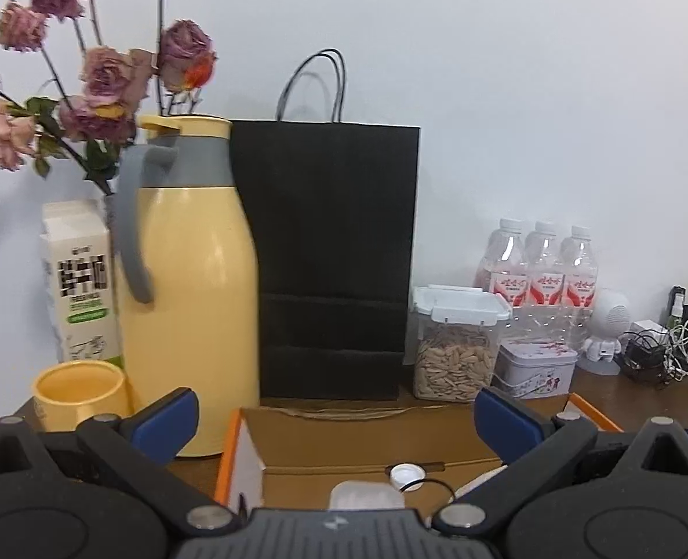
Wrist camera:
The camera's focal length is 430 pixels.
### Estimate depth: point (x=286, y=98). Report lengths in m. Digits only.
0.547

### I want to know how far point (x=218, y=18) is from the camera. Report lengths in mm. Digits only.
518

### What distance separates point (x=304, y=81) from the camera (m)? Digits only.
0.549

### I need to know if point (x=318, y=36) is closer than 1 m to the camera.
Yep.

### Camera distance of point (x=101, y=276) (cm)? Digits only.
43.3

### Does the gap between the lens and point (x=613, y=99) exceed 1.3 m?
Nope.

